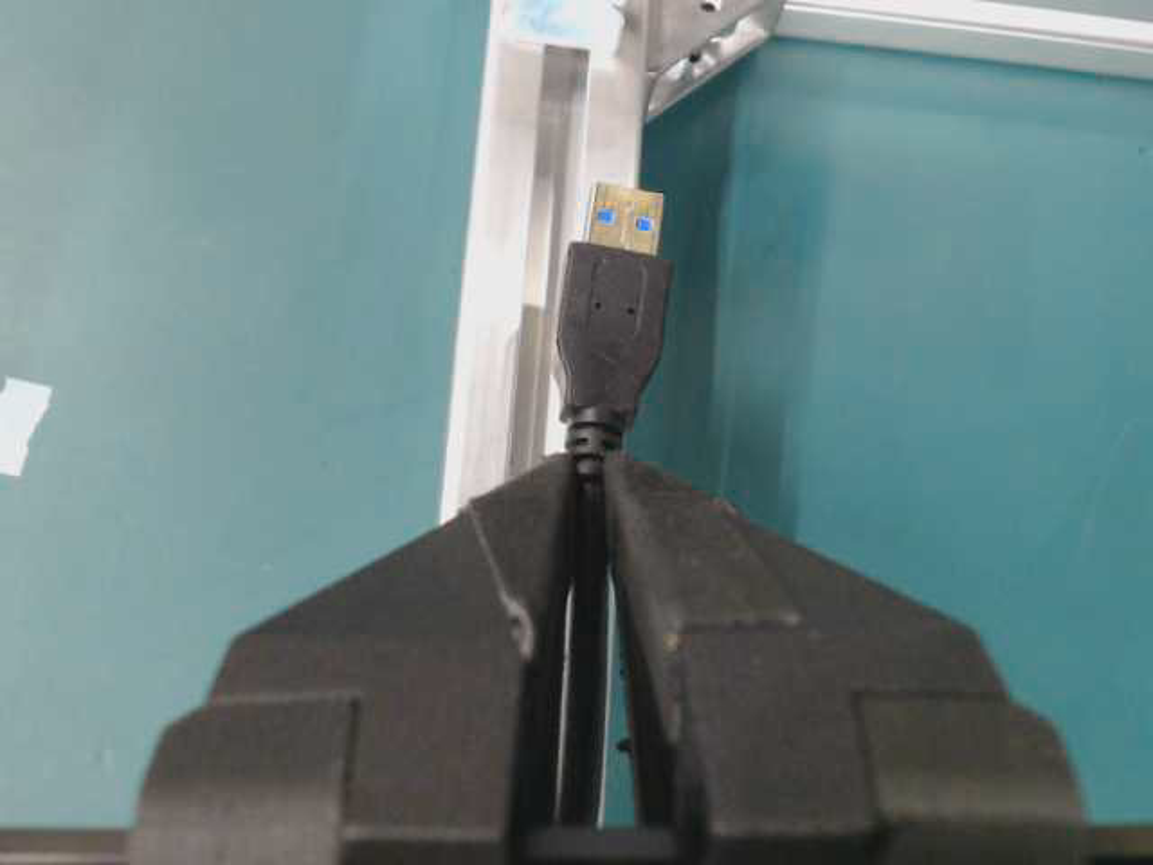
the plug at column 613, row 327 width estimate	0.6in
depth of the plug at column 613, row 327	6.4in
